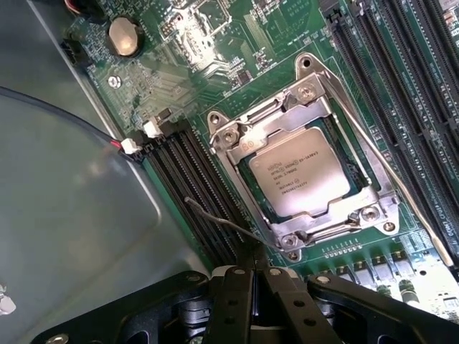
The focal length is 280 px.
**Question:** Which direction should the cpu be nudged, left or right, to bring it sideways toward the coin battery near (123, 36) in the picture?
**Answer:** Left.

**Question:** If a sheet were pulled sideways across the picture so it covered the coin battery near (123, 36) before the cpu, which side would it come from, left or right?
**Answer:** Left.

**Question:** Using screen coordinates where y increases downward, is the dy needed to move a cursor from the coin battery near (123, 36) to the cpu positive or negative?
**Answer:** Positive.

